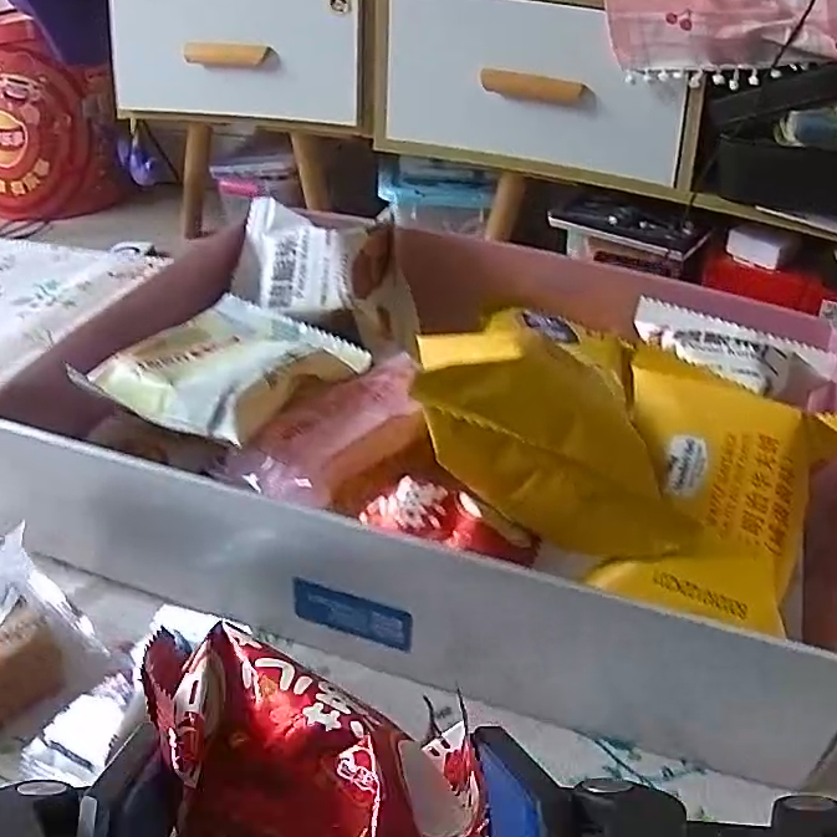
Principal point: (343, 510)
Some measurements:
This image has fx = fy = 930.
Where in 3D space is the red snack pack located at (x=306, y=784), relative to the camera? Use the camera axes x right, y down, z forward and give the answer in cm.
-0.3, 3.6, 12.4
